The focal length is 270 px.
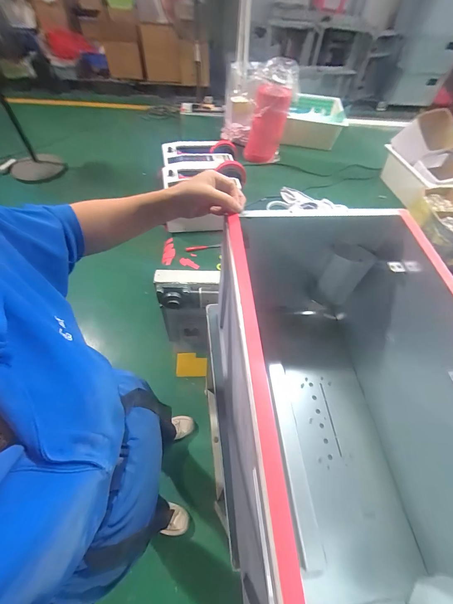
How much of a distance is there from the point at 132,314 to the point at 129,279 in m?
0.13

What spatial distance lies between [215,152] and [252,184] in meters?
0.33

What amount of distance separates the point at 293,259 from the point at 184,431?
3.098ft

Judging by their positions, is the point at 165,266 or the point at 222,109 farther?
the point at 222,109

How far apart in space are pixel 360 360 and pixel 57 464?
601 millimetres

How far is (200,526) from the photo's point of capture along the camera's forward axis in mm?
990

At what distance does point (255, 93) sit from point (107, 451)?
1.33 metres

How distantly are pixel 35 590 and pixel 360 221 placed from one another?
55.0 centimetres

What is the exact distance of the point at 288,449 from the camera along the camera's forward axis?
51.4 centimetres

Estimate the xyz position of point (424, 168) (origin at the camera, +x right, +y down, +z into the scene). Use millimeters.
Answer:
(704, -475, 954)

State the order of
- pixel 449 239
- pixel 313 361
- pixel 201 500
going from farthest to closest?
pixel 201 500, pixel 449 239, pixel 313 361

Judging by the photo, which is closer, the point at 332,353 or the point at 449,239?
the point at 332,353

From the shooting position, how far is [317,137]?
1.13 m

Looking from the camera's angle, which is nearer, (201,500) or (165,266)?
(165,266)

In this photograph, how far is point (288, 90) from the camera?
971mm

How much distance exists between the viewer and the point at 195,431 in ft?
3.83

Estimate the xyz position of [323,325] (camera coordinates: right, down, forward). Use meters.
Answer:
(0.246, 0.059, 0.679)

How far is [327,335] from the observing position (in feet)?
2.19

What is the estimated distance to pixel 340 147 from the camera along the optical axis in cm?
114.0

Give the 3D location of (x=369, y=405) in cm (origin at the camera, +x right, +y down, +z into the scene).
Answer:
(30.3, 22.0, 56.8)

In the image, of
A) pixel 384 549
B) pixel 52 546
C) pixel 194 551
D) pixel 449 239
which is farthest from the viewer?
pixel 194 551

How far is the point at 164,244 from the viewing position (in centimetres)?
79.5

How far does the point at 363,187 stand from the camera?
1.04 m
